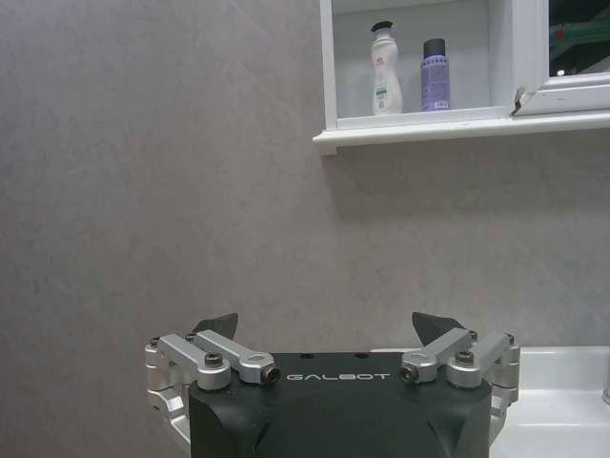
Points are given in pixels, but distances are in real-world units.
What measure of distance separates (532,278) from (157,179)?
719mm

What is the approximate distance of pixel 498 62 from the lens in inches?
23.25

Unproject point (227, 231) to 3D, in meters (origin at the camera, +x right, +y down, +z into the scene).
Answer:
(-0.153, -0.004, 0.721)

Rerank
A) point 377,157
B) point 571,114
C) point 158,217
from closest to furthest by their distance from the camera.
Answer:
1. point 571,114
2. point 377,157
3. point 158,217

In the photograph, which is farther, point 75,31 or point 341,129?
point 75,31

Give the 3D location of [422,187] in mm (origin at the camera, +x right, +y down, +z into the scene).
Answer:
(207, -82, 668)

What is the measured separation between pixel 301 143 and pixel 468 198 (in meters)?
0.315

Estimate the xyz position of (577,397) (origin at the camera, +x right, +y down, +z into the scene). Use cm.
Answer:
(44.7, 27.1, 61.2)

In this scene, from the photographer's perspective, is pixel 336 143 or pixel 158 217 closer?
pixel 336 143

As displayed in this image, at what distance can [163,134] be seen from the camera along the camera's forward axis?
72.1 centimetres

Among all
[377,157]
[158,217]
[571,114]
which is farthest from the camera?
[158,217]

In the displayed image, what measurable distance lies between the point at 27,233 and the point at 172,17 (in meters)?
0.532

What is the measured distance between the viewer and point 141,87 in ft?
2.359

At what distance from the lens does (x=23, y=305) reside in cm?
79.3

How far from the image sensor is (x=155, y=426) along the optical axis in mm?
778

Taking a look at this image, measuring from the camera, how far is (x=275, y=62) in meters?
0.683

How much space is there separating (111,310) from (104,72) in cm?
47.7

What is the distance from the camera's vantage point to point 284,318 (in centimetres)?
72.1

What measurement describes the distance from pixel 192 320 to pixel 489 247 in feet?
1.904

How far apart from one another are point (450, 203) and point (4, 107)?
2.976 ft

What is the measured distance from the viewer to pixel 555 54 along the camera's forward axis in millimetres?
537

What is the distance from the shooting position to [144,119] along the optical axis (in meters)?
0.724

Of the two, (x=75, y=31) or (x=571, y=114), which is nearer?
(x=571, y=114)
